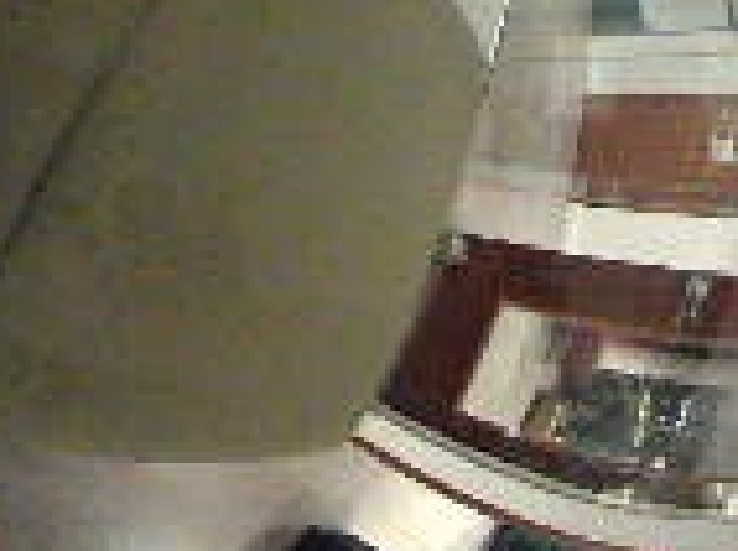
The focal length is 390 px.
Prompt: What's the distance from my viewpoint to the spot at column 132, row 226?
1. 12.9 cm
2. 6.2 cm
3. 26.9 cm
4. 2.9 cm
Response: 3. 26.9 cm

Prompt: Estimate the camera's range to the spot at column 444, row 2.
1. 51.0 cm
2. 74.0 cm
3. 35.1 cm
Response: 1. 51.0 cm

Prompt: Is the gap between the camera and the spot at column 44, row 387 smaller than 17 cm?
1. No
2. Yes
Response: 1. No

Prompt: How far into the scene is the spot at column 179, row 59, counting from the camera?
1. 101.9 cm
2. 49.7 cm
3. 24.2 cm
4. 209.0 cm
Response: 3. 24.2 cm

